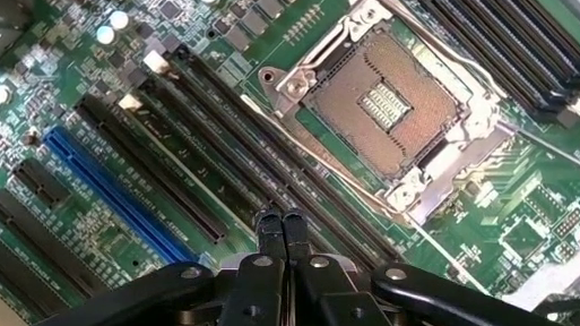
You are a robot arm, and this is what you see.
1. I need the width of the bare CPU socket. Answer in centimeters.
5.8
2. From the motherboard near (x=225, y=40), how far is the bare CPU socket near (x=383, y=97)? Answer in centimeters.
7.7
